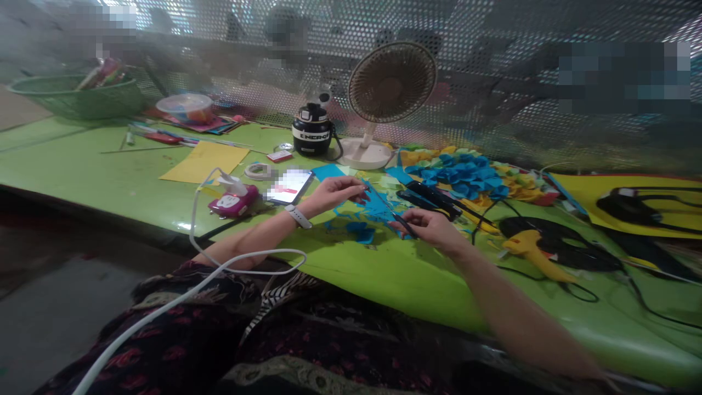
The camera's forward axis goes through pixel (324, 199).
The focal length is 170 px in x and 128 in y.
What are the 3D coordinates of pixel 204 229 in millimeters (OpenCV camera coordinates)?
(-235, 78, 334)

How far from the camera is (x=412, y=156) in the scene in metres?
0.569

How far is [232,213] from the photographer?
350 millimetres

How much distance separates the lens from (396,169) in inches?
20.96

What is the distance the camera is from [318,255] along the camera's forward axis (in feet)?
1.013

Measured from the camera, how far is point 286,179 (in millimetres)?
450

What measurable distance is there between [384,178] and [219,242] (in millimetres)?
446

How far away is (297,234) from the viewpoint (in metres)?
0.341

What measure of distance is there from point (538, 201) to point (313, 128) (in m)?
0.675

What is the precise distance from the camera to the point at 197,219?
34.6 centimetres

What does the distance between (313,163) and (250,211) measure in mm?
269

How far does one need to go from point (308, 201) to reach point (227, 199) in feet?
0.607

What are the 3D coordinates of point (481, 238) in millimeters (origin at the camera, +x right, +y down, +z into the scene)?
(348, 113, 379)

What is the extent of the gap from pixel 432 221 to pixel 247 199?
1.166 feet

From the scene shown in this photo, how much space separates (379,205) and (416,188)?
10.4cm

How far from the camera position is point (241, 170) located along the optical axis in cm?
46.8

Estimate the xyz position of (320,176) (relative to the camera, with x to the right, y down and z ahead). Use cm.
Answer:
(-1.1, -8.4, 47.1)

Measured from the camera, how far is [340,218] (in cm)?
37.9
